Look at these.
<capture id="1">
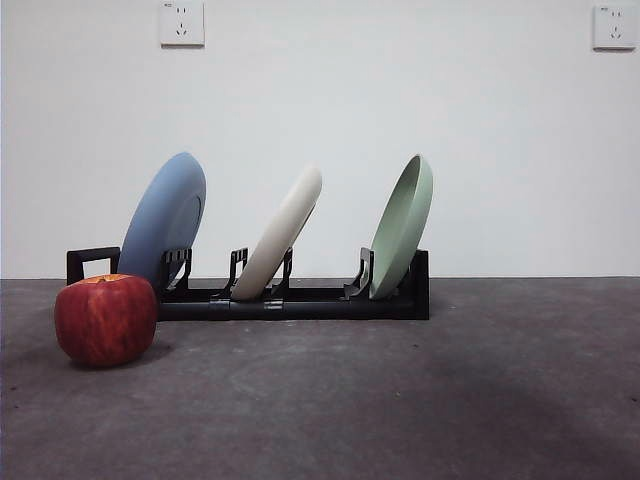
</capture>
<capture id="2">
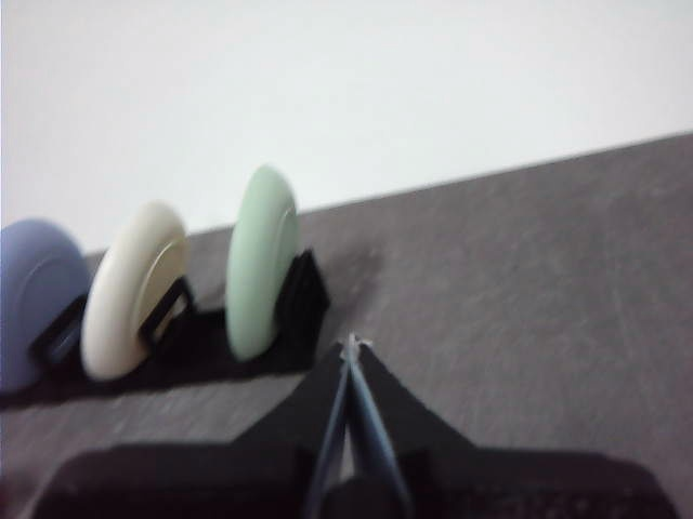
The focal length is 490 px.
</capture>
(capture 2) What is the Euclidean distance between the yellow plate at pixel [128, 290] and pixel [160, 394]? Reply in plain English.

Looks like 5.3 inches.

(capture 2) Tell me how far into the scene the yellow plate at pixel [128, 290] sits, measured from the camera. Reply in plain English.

I'd say 17.4 inches.

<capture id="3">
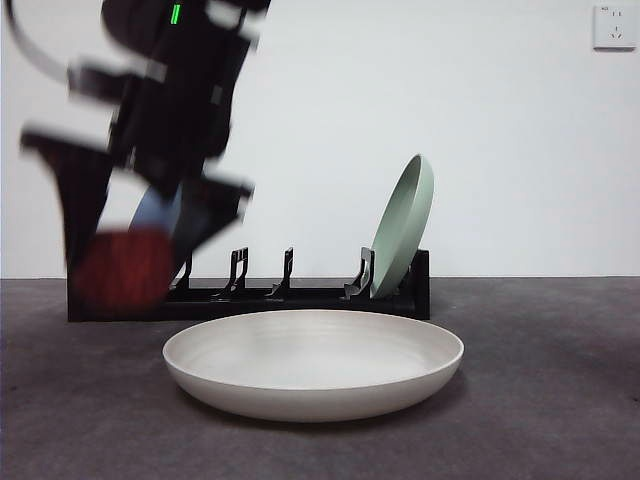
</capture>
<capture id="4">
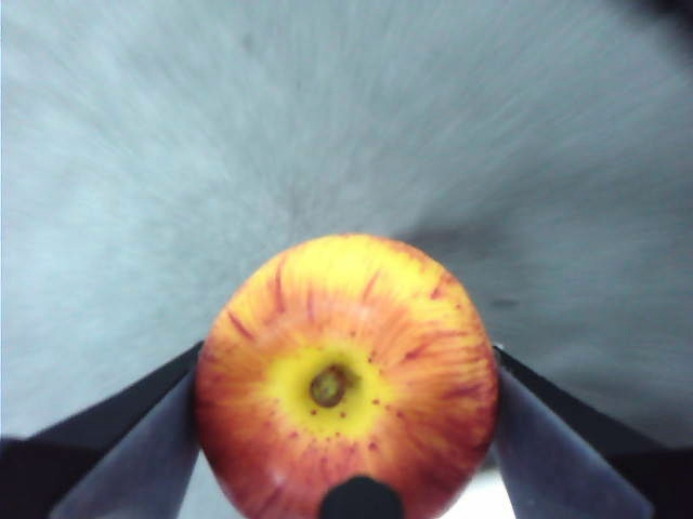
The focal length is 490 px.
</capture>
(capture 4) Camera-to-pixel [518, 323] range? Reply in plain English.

Maybe 7.0 inches.

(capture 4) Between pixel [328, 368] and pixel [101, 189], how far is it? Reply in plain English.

Estimated: 5.9 inches.

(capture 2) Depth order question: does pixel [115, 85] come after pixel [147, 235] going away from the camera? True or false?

True.

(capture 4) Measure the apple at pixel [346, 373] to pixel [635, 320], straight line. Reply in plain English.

Best guess: 5.0 inches.

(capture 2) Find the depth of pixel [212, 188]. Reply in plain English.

Roughly 32.9 inches.

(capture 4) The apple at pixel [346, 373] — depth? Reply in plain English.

3.8 inches from the camera.

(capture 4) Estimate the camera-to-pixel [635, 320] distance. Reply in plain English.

It's 6.8 inches away.

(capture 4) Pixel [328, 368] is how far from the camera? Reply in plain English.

Somewhere near 3.8 inches.

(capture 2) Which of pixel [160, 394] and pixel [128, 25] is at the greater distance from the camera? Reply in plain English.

Pixel [128, 25], it's more distant.

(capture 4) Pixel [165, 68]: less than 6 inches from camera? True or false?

False.

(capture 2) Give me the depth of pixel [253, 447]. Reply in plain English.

I'd say 2.3 inches.

